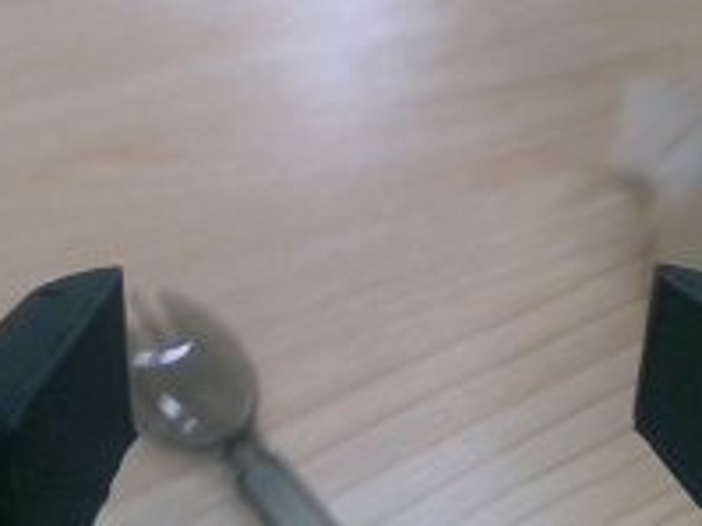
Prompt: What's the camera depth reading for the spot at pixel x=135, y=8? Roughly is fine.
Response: Its depth is about 11 inches.

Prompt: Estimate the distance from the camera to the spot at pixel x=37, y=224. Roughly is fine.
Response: Estimated at 8 inches.

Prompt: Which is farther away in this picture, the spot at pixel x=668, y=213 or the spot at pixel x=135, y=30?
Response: The spot at pixel x=135, y=30, it's more distant.

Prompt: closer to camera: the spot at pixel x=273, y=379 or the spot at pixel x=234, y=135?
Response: The spot at pixel x=273, y=379 is in front.

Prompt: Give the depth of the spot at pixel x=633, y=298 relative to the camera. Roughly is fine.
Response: 9 inches, roughly.

